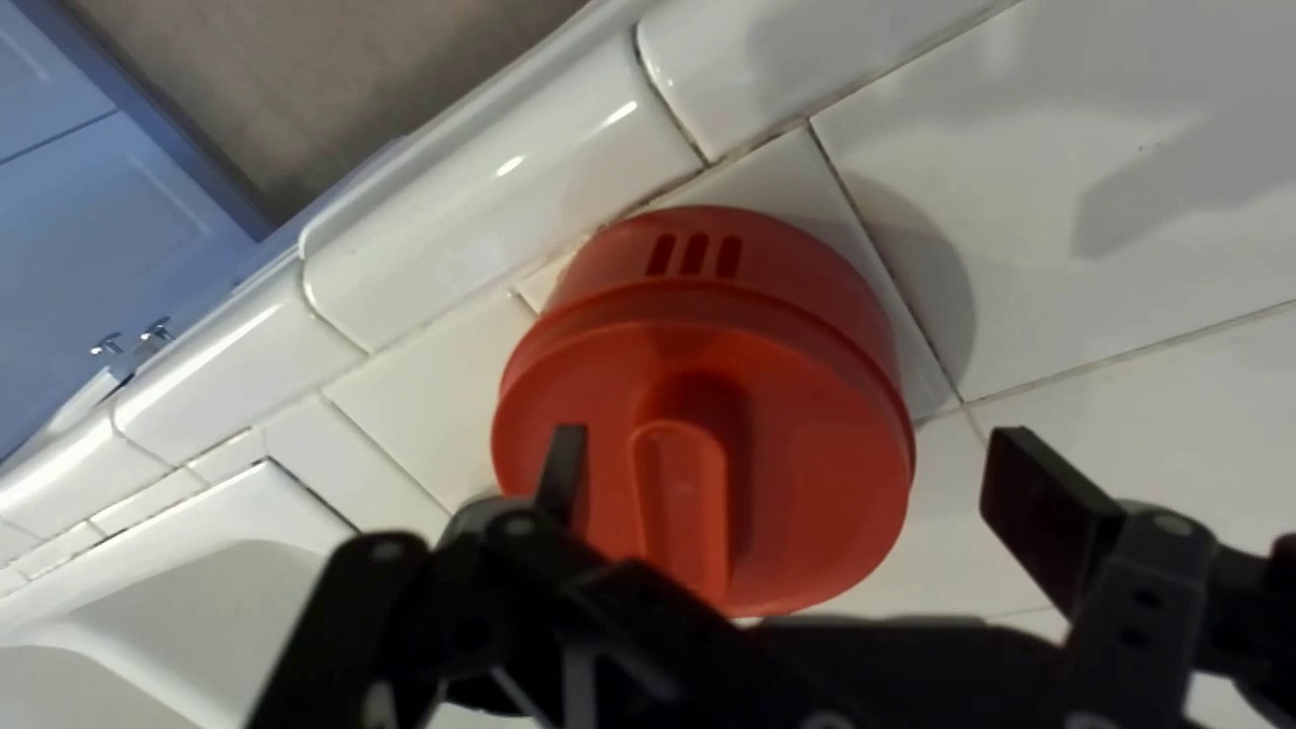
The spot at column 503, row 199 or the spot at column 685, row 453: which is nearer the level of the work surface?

the spot at column 503, row 199

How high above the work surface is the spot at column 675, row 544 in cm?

around 7.7 cm

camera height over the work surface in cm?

around 20.4 cm

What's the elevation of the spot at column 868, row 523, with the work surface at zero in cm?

around 6.0 cm

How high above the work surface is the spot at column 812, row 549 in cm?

around 6.1 cm

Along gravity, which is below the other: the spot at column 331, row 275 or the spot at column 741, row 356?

the spot at column 331, row 275

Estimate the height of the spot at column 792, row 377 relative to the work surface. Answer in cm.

around 5.8 cm

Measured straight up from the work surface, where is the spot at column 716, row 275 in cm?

around 3.9 cm

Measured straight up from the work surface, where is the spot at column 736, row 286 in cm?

around 4.4 cm

